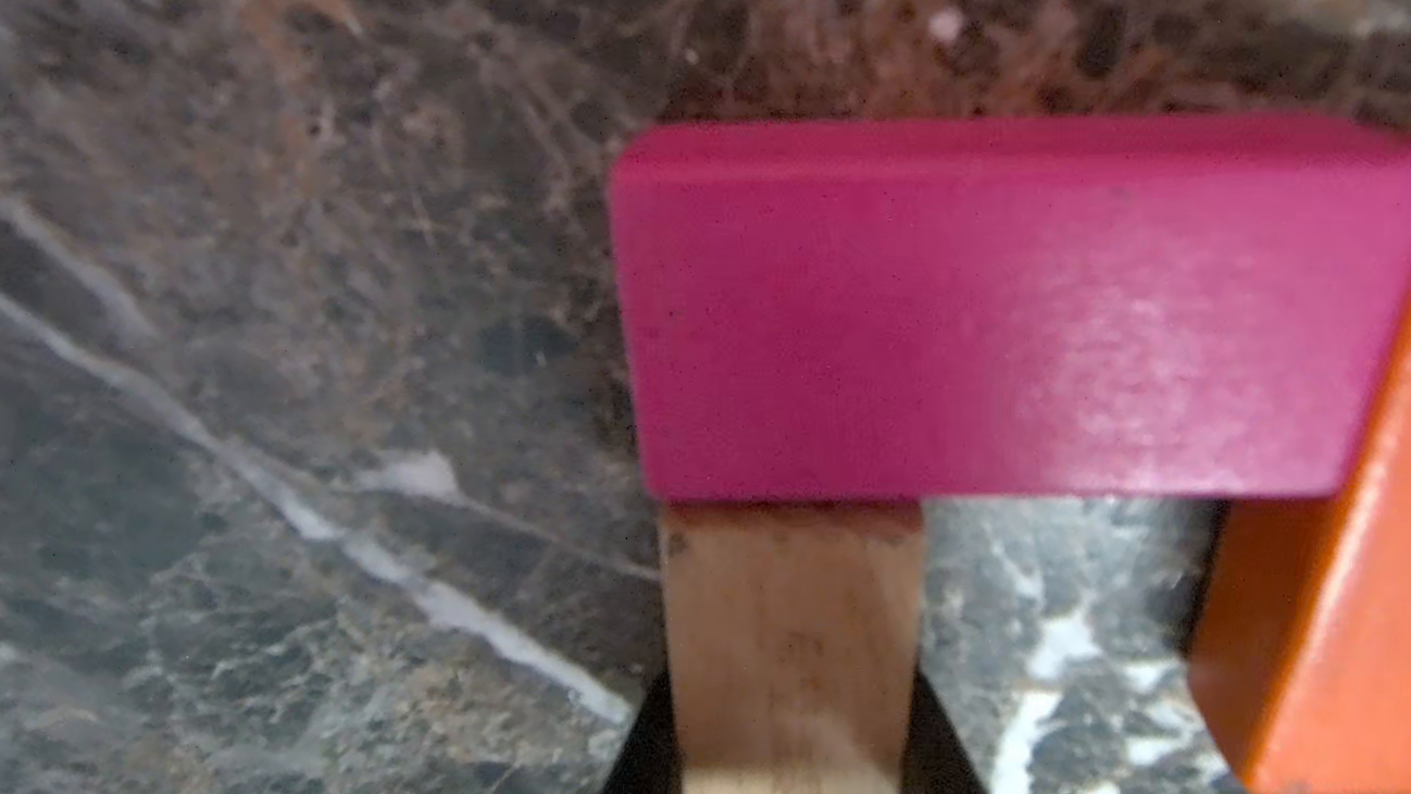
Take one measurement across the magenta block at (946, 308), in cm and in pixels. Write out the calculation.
True size ≈ 6.0 cm
Opposite edges: (623, 311), (1402, 304)
Size in the image = √((1402 - 623)² + (311 - 304)²) = 779 px
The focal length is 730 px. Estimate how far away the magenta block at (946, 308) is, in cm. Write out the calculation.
Distance = focal length × true size / size in the image = 730 × 6.0 / 779 = 5.6 cm
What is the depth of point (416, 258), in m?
0.07
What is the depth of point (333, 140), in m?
0.07
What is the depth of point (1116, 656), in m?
0.09
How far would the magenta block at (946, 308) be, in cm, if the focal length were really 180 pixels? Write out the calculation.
Distance = focal length × true size / size in the image = 180 × 6.0 / 779 = 1.4 cm
